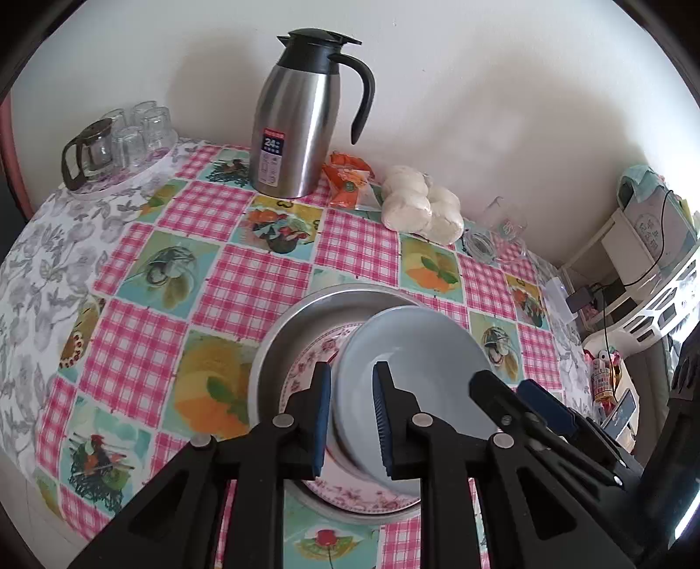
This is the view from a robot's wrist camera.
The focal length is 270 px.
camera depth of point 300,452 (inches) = 2.8
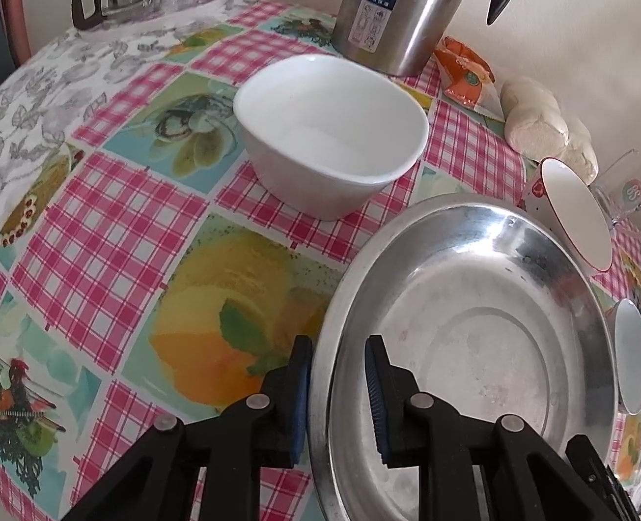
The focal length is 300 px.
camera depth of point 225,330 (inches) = 6.2
